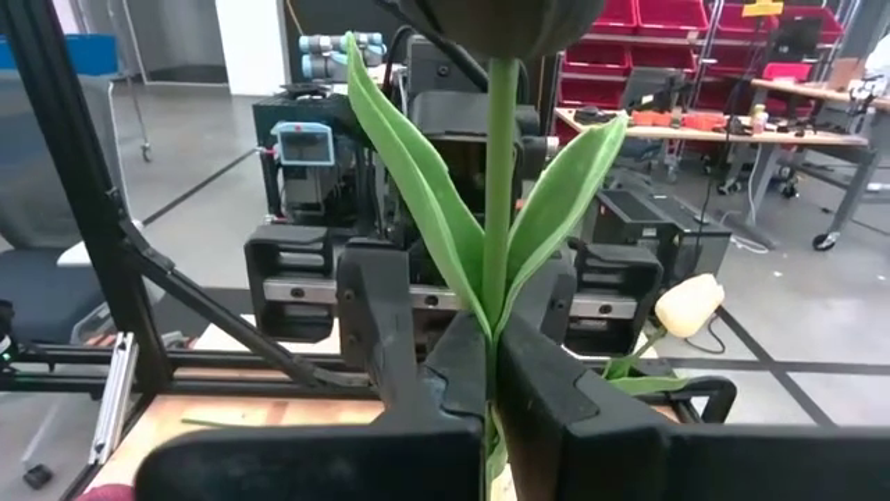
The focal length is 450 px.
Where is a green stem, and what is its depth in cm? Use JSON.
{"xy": [502, 67], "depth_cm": 8.2}
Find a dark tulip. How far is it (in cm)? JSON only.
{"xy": [502, 28], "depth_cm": 7.6}
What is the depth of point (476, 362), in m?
0.08
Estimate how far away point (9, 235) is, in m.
1.51
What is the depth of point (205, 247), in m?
2.69
